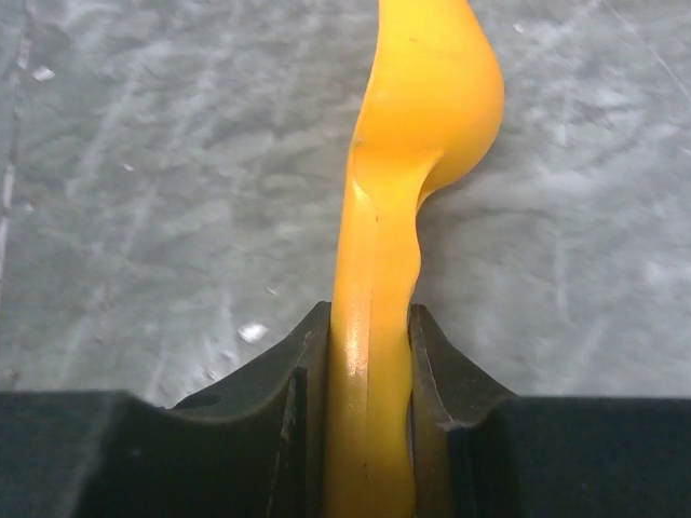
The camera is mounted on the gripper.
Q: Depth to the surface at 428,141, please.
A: around 13.5 centimetres
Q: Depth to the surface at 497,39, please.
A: around 20.0 centimetres
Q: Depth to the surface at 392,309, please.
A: around 12.4 centimetres
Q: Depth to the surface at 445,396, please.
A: around 7.5 centimetres
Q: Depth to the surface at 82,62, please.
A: around 20.5 centimetres
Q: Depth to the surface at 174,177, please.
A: around 18.3 centimetres
